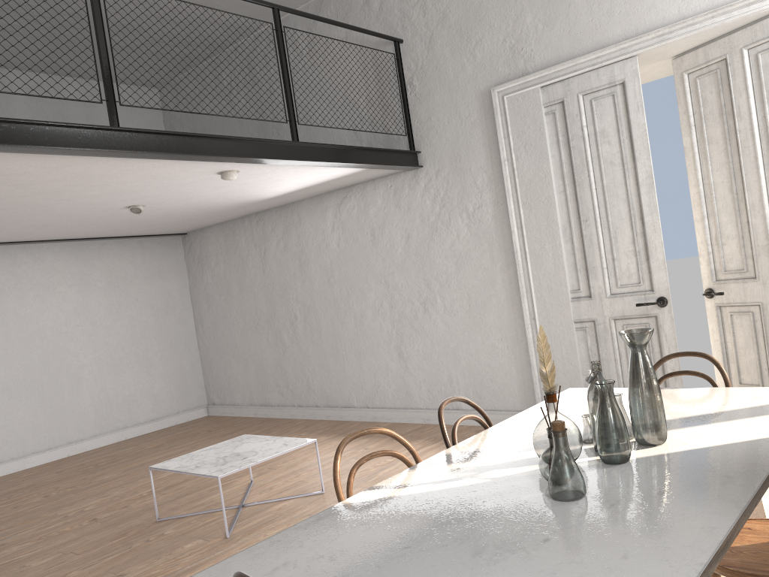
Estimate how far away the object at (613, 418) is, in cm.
210.4
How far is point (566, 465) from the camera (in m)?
1.812
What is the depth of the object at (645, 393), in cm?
223.6
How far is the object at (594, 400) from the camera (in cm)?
223.6
